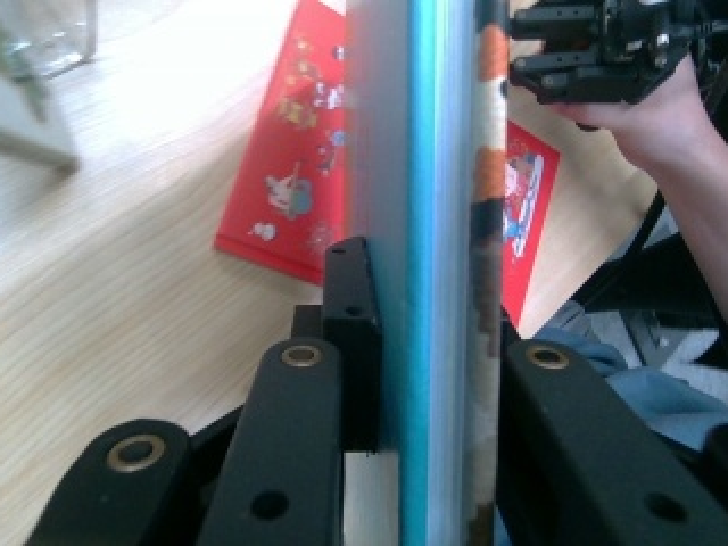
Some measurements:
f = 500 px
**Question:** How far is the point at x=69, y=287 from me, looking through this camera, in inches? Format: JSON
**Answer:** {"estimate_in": 10.3}

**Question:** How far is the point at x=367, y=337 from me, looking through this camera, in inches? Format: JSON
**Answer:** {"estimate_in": 3.2}

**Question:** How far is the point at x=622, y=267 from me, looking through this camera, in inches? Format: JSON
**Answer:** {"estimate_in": 20.3}

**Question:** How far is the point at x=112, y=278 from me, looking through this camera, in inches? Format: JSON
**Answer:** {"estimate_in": 10.7}

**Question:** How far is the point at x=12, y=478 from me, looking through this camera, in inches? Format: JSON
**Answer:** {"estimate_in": 9.9}

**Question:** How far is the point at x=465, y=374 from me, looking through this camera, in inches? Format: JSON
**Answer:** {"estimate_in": 2.4}

